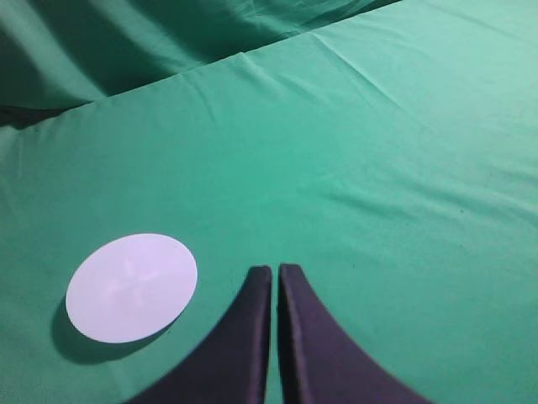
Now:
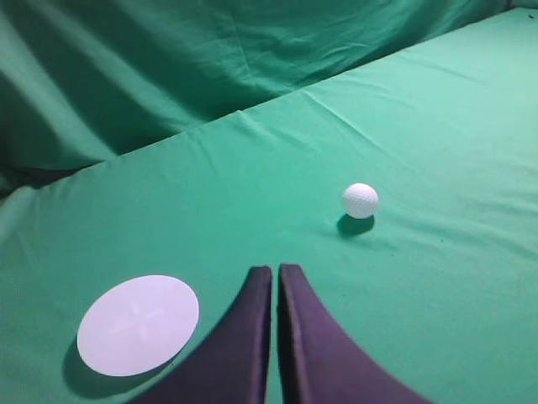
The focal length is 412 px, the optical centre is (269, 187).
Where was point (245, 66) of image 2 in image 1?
[249, 1]
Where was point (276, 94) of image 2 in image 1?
[282, 36]
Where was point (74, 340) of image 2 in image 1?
[62, 299]
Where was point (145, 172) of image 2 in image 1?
[138, 117]
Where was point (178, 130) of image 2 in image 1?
[174, 72]
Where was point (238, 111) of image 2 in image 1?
[240, 53]
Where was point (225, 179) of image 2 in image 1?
[226, 130]
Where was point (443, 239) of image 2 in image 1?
[463, 210]
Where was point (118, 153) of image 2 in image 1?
[108, 94]
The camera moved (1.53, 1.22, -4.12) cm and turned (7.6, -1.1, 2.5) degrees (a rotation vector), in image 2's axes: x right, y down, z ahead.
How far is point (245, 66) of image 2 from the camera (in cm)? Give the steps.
Same point in image 1: (249, 1)
Lens distortion: small
Without the rotation = (249, 1) rotated by (-7.6, 1.1, -2.5) degrees = (251, 64)
Disparity in x = 251 - 245 = 6 px, too small to triangulate
Estimated depth ≈ 79.1 cm
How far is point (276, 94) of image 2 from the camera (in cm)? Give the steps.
Same point in image 1: (282, 36)
Lens distortion: small
Without the rotation = (282, 36) rotated by (-7.6, 1.1, -2.5) degrees = (284, 95)
Disparity in x = 284 - 276 = 8 px, too small to triangulate
Estimated depth ≈ 83.0 cm
